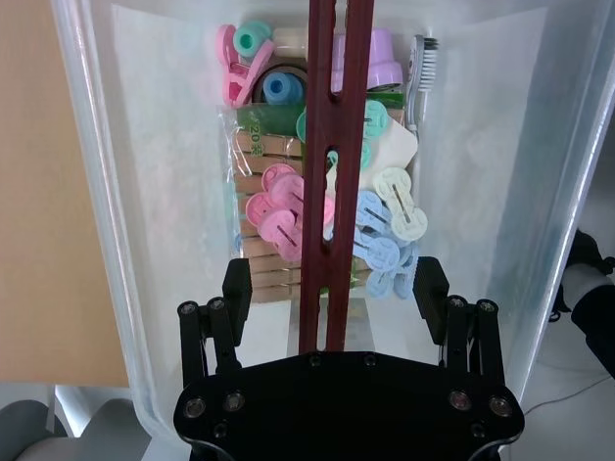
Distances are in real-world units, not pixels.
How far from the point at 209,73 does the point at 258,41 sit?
0.04 m

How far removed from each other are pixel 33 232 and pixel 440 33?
0.40 metres

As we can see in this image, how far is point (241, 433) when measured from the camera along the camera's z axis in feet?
0.34

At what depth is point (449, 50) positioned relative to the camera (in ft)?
0.84

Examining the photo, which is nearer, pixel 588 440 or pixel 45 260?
pixel 45 260

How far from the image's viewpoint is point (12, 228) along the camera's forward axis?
1.228ft

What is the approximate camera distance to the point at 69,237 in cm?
37.5

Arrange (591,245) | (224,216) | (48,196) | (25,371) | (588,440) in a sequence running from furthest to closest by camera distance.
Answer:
(588,440) → (591,245) → (25,371) → (48,196) → (224,216)

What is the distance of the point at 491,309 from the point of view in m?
0.15

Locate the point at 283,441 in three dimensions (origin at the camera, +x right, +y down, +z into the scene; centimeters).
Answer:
(-0.6, 5.5, 10.0)

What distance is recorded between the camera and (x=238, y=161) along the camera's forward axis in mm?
269

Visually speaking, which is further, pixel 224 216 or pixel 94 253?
pixel 94 253

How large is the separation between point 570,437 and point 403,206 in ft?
4.04

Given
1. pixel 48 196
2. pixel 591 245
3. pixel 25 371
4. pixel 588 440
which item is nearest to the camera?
pixel 48 196

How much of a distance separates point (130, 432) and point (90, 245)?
0.24 metres

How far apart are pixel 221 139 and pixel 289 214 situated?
74mm

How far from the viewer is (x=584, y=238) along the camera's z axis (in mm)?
858

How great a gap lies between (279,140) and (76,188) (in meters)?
0.22

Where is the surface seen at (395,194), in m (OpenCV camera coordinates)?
(0.062, -0.025, 0.270)

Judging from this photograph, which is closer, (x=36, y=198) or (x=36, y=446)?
(x=36, y=198)

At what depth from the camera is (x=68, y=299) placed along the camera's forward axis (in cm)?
40.2

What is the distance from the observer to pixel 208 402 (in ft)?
0.36

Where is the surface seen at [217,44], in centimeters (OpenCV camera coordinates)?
(-5.8, -12.0, 24.7)
